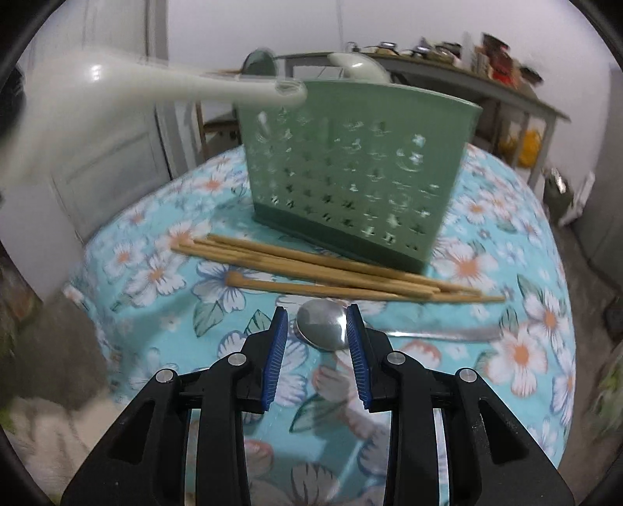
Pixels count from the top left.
| range to the spot at pixel <191, 125> | 44.2 inches |
| 3D dist the chopsticks near <331, 273> to the steel spoon near <323, 325> | 1.7 inches |
| farther item, the chopsticks near <331, 273> vs the steel spoon near <323, 325> | The chopsticks |
| Euclidean the spot at pixel <195, 187>–the spot at pixel <394, 241> | 10.9 inches |
| the spot at pixel <409, 212> depth | 6.2 inches |
| the spot at pixel <423, 378> z-depth | 2.6 inches |
